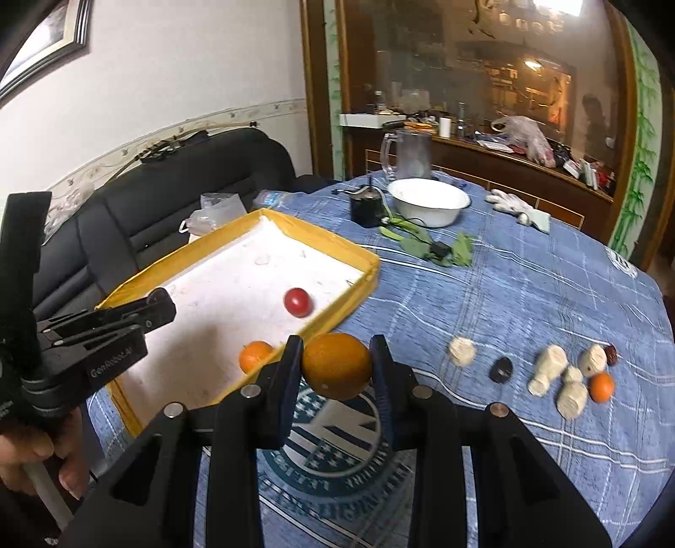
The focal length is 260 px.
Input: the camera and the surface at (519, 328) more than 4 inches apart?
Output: yes
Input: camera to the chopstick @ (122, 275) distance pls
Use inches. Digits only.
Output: no chopstick visible
